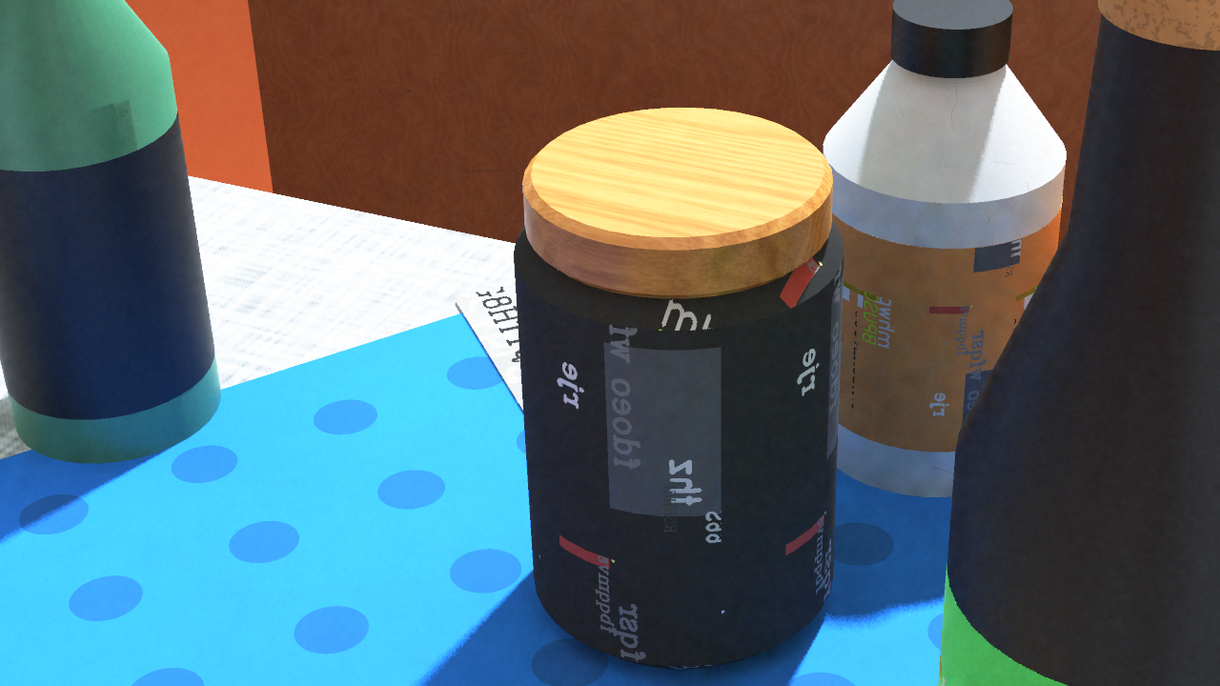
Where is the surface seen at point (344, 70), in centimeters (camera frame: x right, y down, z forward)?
(-11.6, -11.9, 86.4)

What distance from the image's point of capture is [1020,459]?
0.973 feet

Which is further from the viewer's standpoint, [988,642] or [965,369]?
[965,369]

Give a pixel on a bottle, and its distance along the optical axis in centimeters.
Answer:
(936, 236), 49.9 centimeters

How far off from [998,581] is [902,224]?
0.207 m

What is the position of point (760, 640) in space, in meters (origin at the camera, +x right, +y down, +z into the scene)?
(0.036, 0.071, 0.475)

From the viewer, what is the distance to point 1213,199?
0.889ft

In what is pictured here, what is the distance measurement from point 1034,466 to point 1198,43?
0.224 ft

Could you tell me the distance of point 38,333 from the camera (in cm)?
54.5

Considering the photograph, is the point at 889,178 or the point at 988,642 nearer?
the point at 988,642

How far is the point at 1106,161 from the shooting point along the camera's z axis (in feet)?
0.911

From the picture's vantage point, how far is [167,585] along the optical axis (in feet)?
1.696

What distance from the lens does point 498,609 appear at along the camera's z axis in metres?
0.504

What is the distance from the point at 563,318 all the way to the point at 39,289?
177 millimetres

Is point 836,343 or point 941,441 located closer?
point 836,343

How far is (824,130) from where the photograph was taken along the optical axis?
0.772 m

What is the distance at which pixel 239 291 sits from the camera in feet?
2.136

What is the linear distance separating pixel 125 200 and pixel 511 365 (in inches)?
5.18
